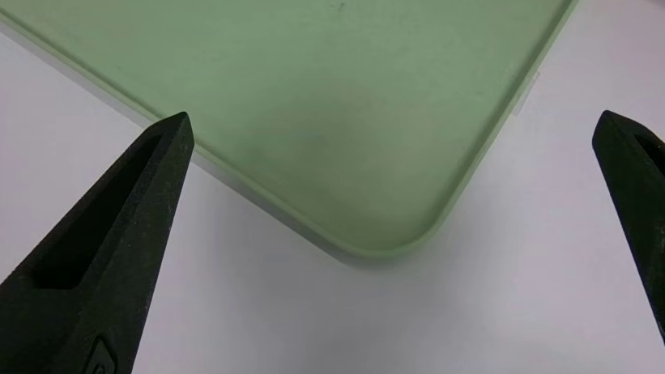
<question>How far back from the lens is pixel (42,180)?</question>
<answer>Pixel (42,180) lies at roughly 258 mm from the camera.</answer>
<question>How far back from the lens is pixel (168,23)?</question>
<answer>Pixel (168,23) lies at roughly 284 mm from the camera.</answer>
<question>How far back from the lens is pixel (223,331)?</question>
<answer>Pixel (223,331) lies at roughly 233 mm from the camera.</answer>
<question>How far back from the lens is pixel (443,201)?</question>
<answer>Pixel (443,201) lies at roughly 248 mm from the camera.</answer>
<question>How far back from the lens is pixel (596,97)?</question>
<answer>Pixel (596,97) lies at roughly 266 mm from the camera.</answer>
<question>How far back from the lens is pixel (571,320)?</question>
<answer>Pixel (571,320) lies at roughly 231 mm from the camera.</answer>
